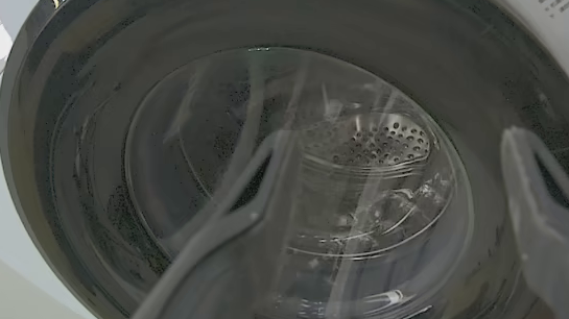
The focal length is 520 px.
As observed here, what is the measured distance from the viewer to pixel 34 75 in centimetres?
42.8

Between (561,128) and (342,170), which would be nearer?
(561,128)

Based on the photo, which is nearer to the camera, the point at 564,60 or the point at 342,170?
the point at 564,60

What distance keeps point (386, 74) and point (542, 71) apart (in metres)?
0.104

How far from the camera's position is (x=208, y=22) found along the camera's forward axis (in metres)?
0.363

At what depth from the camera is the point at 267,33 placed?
0.354 meters

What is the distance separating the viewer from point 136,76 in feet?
1.353

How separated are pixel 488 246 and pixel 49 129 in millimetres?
364

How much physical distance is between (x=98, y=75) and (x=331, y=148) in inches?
7.67

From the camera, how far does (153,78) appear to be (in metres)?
0.410

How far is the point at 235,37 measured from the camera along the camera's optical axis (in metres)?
0.365

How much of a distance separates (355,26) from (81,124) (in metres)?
0.242

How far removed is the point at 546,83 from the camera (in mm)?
290

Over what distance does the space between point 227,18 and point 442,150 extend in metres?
0.192

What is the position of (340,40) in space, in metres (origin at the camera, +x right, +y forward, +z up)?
(0.036, 0.337, 0.079)

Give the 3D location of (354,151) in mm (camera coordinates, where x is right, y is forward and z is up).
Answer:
(63, 466, 7)

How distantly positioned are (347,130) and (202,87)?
125mm

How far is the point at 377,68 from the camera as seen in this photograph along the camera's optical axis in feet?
1.131

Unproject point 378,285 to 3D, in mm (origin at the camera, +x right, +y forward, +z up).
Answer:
(94, 521, -126)

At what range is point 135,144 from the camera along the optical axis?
46.8 cm
